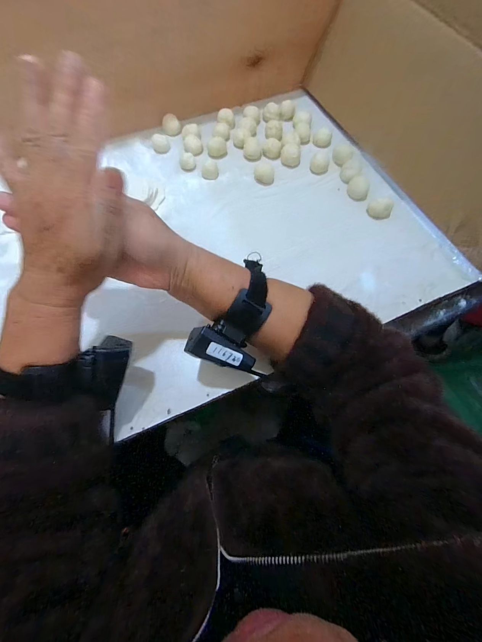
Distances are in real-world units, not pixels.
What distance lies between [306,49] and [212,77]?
16.4 centimetres

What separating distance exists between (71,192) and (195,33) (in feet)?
1.33

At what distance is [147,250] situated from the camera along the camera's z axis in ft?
0.77

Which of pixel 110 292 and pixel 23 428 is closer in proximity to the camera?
pixel 23 428

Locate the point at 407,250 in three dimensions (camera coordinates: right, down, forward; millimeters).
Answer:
(241, -102, 393)

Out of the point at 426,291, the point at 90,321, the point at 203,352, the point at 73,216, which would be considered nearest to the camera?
the point at 73,216

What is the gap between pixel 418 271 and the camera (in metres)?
0.39

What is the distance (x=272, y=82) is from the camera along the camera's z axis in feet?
1.61

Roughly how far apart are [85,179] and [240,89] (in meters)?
0.45

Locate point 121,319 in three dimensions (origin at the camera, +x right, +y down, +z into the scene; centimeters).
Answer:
(-16.2, -0.2, 36.7)

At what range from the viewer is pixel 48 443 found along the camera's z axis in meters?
0.23

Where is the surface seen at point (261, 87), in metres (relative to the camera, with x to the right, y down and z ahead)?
(0.038, -0.428, 0.497)

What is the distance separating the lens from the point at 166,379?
1.100 feet

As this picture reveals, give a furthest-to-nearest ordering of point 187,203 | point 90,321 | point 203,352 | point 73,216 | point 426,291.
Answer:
point 187,203 → point 426,291 → point 90,321 → point 203,352 → point 73,216

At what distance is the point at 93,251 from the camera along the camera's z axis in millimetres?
211

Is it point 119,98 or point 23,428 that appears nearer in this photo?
point 23,428

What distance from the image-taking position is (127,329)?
373 millimetres

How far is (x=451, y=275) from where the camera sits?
385 mm

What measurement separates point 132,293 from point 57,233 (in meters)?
0.17

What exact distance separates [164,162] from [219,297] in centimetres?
32.5

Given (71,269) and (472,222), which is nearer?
(71,269)

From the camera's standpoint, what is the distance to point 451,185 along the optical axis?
39.4cm

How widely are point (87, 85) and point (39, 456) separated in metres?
0.28
